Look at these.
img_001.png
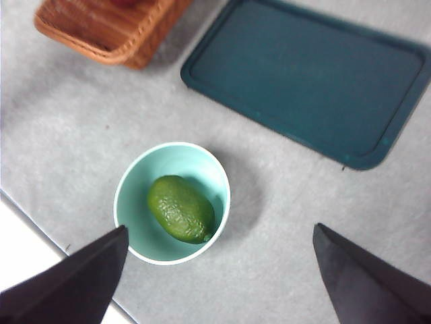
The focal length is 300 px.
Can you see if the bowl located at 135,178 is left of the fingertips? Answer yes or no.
Yes.
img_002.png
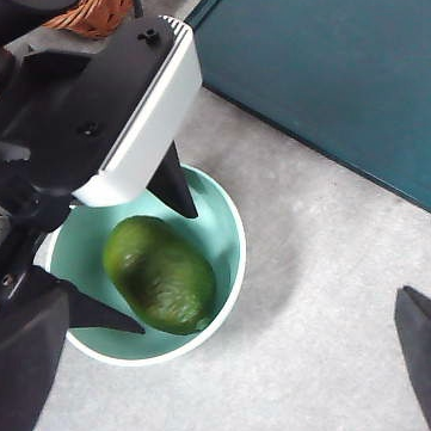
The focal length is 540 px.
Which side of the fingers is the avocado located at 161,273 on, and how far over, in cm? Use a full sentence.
For the fingers to line up with the avocado located at 161,273, the hand should shift 4.1 cm to the left.
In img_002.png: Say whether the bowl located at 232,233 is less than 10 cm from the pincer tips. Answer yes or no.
No.
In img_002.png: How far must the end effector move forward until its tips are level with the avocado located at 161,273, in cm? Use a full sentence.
Projected onto the approach axis, the distance from the fingertips to the avocado located at 161,273 comes to 16.4 cm.
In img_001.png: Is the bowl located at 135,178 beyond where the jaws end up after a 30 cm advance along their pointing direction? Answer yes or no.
No.
